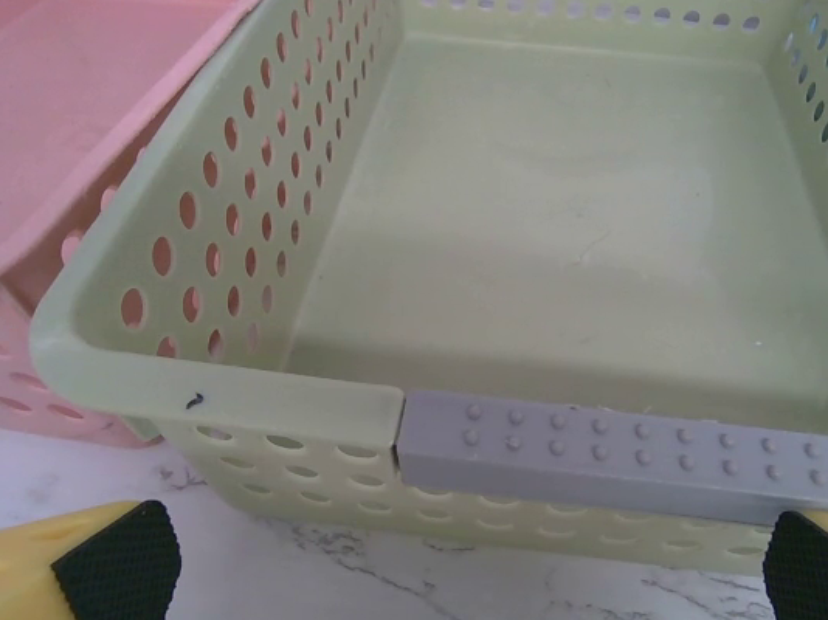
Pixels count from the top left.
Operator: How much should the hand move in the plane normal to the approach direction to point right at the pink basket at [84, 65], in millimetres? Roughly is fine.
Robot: You'd move 197 mm left and 52 mm up.
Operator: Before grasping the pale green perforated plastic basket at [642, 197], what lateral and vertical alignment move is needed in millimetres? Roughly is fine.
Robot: I'd say 68 mm right and 7 mm up.
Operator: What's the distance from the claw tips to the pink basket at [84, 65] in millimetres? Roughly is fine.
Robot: roughly 328 mm
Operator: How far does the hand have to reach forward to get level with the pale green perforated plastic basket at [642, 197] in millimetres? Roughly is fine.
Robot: 179 mm forward.
